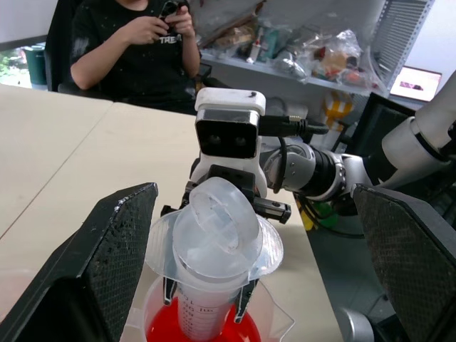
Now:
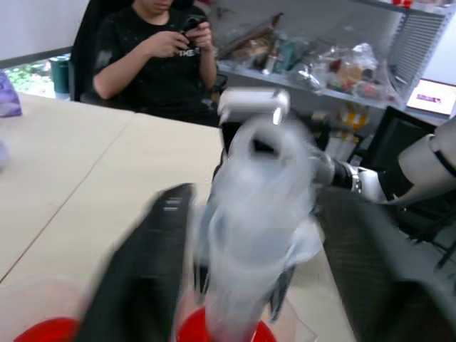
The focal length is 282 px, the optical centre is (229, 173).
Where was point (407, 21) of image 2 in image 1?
[390, 8]
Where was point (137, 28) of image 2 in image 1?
[115, 15]
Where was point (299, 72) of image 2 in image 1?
[284, 60]
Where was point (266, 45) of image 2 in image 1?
[249, 33]
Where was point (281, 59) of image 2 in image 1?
[266, 47]
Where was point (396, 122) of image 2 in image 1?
[380, 109]
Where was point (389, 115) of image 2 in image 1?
[373, 103]
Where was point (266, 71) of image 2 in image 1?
[250, 60]
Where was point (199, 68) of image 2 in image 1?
[182, 55]
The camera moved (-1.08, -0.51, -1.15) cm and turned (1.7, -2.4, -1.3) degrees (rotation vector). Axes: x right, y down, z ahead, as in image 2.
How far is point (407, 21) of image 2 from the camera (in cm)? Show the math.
Same point in image 1: (390, 8)
Lens distortion: small
With the camera's turn undone = (390, 8) rotated by (-1.7, 2.4, 1.3) degrees = (407, 19)
Shift in y = 19 - 21 = -2 px, too small to triangulate
Estimated depth ≈ 145.6 cm
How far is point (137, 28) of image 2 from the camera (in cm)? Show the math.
Same point in image 1: (115, 15)
Lens distortion: small
With the camera's turn undone = (115, 15) rotated by (-1.7, 2.4, 1.3) degrees = (134, 26)
Shift in x = 134 - 137 = -3 px, too small to triangulate
Estimated depth ≈ 97.0 cm
